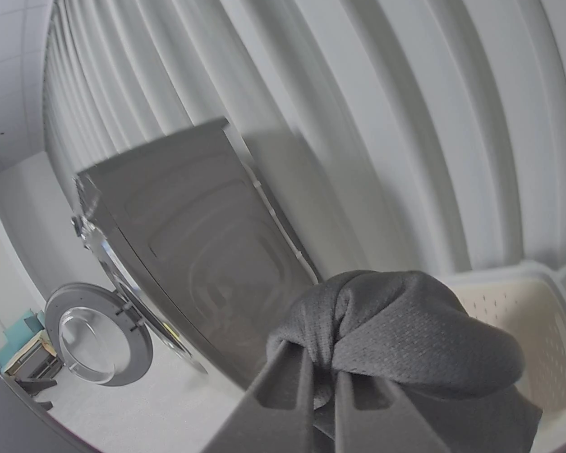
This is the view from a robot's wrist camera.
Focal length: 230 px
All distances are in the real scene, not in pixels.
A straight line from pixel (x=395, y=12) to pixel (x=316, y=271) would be 33 inches long.
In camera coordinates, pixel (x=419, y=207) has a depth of 23 inches.
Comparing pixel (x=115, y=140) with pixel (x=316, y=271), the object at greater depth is pixel (x=115, y=140).
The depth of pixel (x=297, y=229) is 32 inches.
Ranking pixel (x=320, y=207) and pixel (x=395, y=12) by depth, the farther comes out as pixel (x=320, y=207).
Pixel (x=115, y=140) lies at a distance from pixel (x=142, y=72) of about 23 inches.
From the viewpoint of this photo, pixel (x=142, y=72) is 33 inches away.
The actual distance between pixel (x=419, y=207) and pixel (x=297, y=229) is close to 16 inches.
